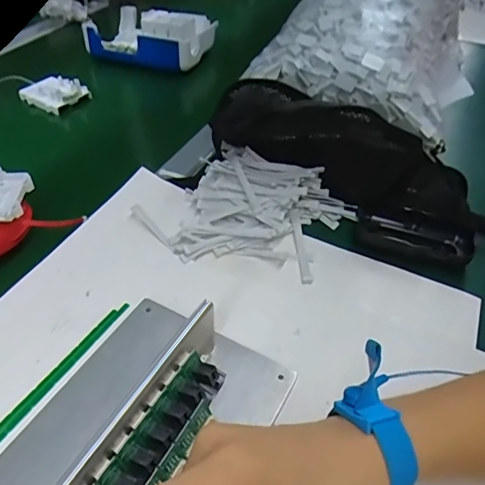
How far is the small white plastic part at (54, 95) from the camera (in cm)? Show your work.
Edge pixels: (18, 92), (91, 98)
Real size ≈ 10.4 cm
Size in pixels = √((91 - 18)² + (98 - 92)²) = 73 px
Focal length ≈ 470 px
Distance = focal length × real size / size in pixels = 470 × 10.4 / 73 = 67.0 cm
